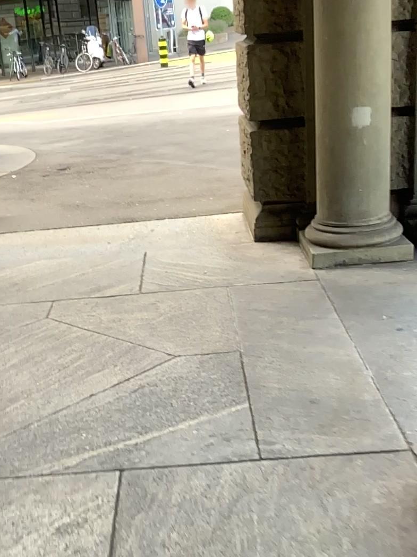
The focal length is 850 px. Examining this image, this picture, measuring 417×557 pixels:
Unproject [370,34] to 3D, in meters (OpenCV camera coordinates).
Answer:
(0.88, -1.32, 4.76)

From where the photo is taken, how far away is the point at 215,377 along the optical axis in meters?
3.54

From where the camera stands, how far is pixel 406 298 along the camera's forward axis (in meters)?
4.30

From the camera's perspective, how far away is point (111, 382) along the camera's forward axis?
357cm

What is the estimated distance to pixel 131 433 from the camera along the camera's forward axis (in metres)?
3.12

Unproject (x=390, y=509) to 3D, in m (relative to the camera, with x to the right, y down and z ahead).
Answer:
(0.55, 0.69, 2.53)

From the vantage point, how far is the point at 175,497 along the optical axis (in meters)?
2.68

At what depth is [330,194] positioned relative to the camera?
5.07m

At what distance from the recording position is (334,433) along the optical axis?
118 inches

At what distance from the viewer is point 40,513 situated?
2633 millimetres

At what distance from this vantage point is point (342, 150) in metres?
4.95

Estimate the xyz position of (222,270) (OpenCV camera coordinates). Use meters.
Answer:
(0.08, -0.04, 4.93)
